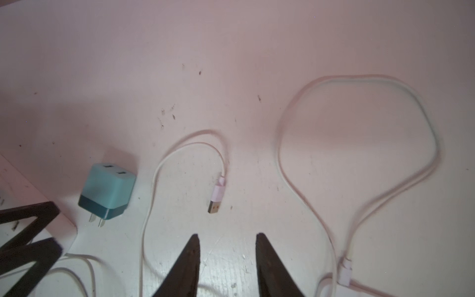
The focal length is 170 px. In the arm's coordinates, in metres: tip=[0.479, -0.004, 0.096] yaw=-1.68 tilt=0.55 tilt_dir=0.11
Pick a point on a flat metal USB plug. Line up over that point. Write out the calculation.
Flat metal USB plug: at (216, 199)
Where the gripper would land: (240, 206)
Gap right in the image ≈ -0.024 m
Gap up in the image ≈ 0.007 m
Image right, in the arm's axes = (cos(yaw), sin(yaw)) = (cos(-1.68), sin(-1.68)) = (-0.109, -0.994)
Image up, in the arm's axes = (-sin(yaw), cos(yaw)) = (0.994, -0.109)
Move = gap right · image right + gap up · image up = -0.024 · (-0.109, -0.994) + 0.007 · (0.994, -0.109) = (0.010, 0.023) m
Target = tip + move = (0.479, -0.004) + (0.010, 0.023) = (0.489, 0.019) m
Distance to move = √(0.010² + 0.023²) = 0.025 m
Lined up already (within 0.02 m)? 0.025 ≥ 0.02, so no
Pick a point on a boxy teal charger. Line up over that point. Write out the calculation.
Boxy teal charger: at (106, 191)
Where the gripper would land: (240, 206)
Gap right in the image ≈ -0.138 m
Gap up in the image ≈ 0.014 m
Image right, in the arm's axes = (cos(yaw), sin(yaw)) = (cos(-1.68), sin(-1.68)) = (-0.109, -0.994)
Image up, in the arm's axes = (-sin(yaw), cos(yaw)) = (0.994, -0.109)
Move = gap right · image right + gap up · image up = -0.138 · (-0.109, -0.994) + 0.014 · (0.994, -0.109) = (0.029, 0.136) m
Target = tip + move = (0.479, -0.004) + (0.029, 0.136) = (0.508, 0.132) m
Distance to move = √(0.029² + 0.136²) = 0.139 m
Lined up already (within 0.02 m)? 0.139 ≥ 0.02, so no
